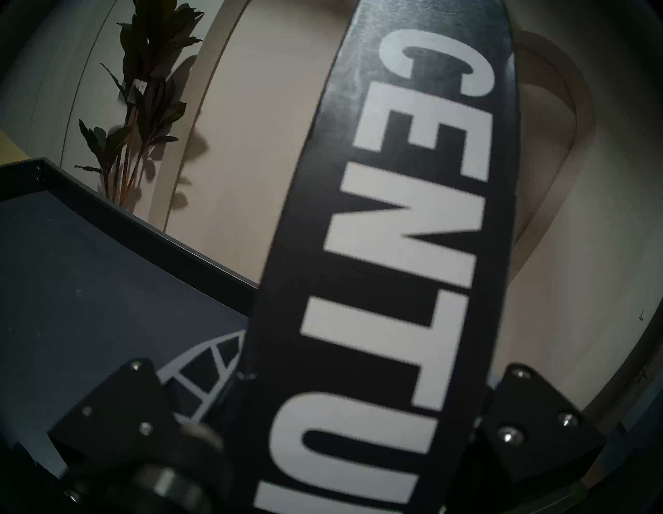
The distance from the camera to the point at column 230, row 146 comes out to 146 cm.
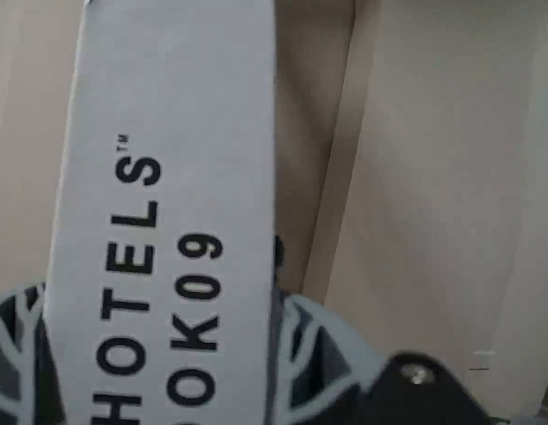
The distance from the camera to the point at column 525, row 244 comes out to 256 cm.
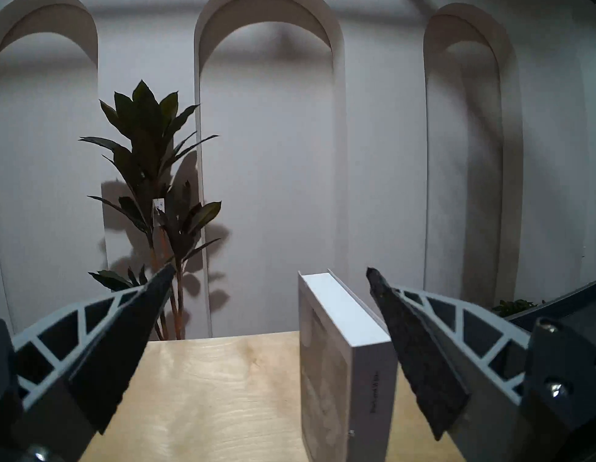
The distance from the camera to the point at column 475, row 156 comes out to 198 cm.
